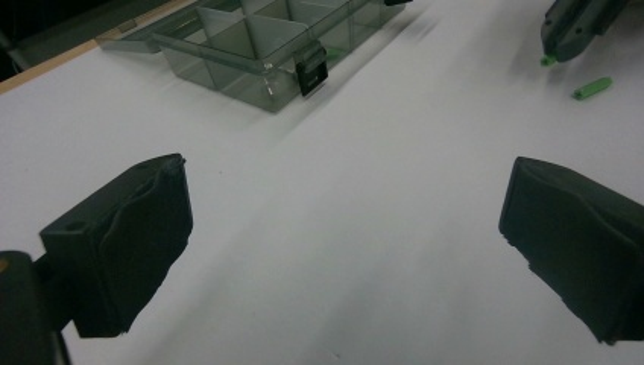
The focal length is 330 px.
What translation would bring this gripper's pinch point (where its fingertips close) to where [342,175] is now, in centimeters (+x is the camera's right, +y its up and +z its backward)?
(0.2, 0.6, -7.3)

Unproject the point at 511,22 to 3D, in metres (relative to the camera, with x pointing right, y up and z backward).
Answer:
(0.160, 0.136, -0.276)

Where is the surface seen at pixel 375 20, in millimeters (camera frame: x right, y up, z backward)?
(47, 141, -285)

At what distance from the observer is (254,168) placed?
199 millimetres

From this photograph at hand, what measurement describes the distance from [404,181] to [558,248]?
0.109 m

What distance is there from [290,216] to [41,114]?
10.39 inches

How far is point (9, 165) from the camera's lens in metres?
0.238

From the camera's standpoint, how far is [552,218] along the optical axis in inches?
2.62

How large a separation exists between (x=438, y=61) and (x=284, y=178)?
15.4 centimetres

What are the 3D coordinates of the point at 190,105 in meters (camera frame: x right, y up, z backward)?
(-0.103, 0.060, -0.258)

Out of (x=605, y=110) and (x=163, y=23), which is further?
(x=163, y=23)

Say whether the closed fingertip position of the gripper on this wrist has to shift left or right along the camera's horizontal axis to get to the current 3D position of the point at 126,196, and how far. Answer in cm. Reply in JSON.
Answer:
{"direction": "left", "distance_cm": 5.1}

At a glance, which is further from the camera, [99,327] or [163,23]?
[163,23]

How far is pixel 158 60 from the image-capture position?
32.4 cm

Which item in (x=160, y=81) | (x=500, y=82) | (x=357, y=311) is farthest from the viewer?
(x=160, y=81)

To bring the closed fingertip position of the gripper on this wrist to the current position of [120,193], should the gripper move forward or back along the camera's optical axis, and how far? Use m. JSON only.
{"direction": "back", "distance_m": 0.042}

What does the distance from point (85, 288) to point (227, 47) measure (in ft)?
0.740

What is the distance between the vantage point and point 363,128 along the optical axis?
8.24 inches

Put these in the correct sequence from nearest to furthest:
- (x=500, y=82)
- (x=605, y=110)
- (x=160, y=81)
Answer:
(x=605, y=110) < (x=500, y=82) < (x=160, y=81)

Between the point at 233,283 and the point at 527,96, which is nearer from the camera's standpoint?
the point at 233,283

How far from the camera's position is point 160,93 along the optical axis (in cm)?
27.8

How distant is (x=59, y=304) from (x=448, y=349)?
0.118 meters

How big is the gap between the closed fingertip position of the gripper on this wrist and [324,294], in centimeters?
5.4

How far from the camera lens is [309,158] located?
19.8 cm

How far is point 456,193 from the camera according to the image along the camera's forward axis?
0.165m

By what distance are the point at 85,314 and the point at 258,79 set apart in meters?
0.181

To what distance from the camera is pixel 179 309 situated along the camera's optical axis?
0.144 metres
